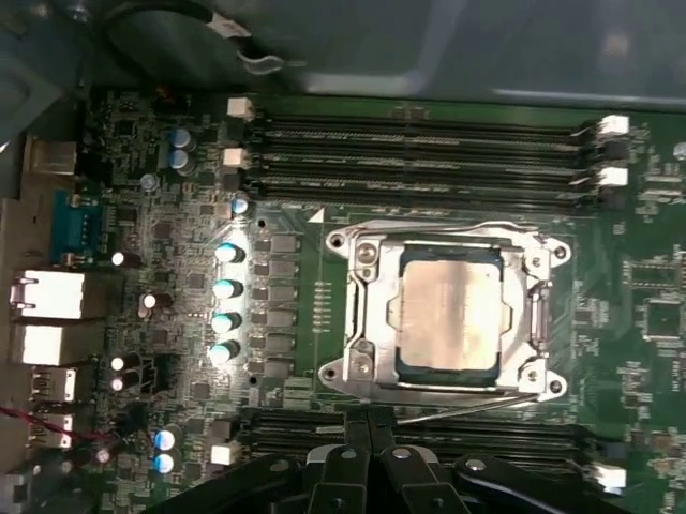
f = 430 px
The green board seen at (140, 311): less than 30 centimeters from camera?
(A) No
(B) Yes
B

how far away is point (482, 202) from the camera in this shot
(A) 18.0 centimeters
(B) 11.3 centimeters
A

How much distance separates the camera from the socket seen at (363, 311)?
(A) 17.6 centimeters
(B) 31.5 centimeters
A

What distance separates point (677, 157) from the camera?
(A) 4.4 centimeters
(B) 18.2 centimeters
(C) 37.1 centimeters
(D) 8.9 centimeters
B

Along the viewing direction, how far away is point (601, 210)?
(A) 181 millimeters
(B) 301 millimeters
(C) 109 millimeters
A

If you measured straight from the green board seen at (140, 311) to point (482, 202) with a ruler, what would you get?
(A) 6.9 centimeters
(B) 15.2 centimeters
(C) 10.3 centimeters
B

